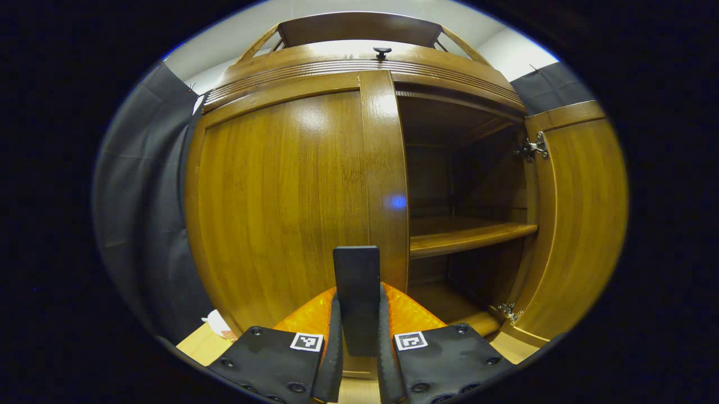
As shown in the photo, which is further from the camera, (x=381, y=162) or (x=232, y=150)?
(x=232, y=150)

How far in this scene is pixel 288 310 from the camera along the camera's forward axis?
18.4cm

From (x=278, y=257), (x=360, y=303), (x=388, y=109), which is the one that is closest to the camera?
(x=360, y=303)

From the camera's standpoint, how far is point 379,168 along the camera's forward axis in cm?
16.3

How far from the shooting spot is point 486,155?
349mm

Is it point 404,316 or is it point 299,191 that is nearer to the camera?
point 404,316

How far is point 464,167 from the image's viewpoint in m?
0.464

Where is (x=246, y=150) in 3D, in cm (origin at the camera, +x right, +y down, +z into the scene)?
(-14.0, -7.6, 18.2)

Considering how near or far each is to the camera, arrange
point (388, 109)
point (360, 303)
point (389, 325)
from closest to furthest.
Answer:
point (389, 325) < point (360, 303) < point (388, 109)

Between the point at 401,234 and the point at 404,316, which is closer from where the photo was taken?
the point at 404,316

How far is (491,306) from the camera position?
29.4 cm

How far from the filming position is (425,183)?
556mm

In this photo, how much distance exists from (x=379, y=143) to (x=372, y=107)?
4.7 cm

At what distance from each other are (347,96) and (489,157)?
37.0 cm

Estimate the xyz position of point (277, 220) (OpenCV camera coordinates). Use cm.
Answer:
(-8.9, 1.9, 18.0)

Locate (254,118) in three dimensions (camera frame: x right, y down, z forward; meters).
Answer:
(-0.136, -0.126, 0.178)

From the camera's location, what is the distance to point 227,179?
0.185 meters

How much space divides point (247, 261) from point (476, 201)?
0.527 meters

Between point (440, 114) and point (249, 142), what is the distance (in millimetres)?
300

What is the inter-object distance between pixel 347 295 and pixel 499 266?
0.394m

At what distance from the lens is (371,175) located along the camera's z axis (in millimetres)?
165

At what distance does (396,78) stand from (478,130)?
241 mm

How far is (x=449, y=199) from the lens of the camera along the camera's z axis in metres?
0.560
